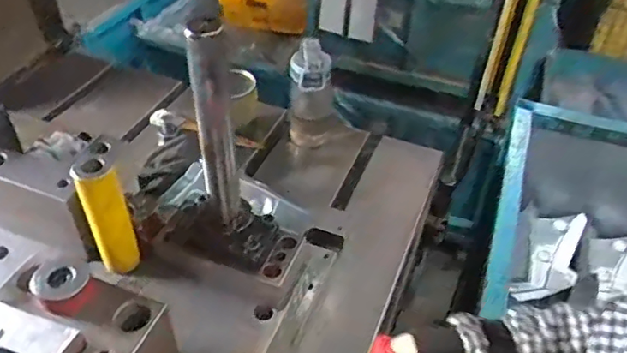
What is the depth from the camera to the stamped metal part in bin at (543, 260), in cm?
129.2
